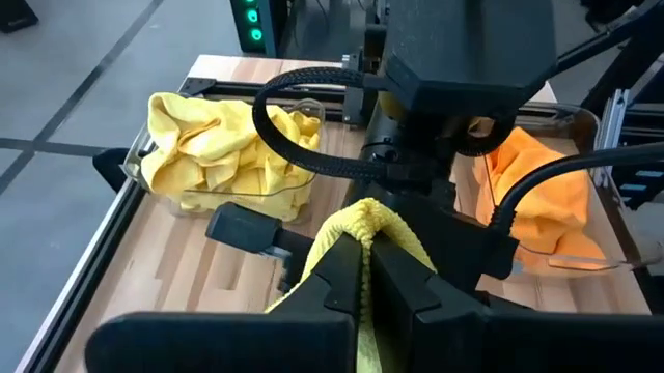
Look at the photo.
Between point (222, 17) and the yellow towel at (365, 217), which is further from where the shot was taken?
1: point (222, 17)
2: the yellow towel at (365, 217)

1

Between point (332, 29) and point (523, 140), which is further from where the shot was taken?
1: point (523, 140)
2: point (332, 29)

2

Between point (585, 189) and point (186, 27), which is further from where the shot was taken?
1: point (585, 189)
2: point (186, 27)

2

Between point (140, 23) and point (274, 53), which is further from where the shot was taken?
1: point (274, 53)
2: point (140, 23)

2

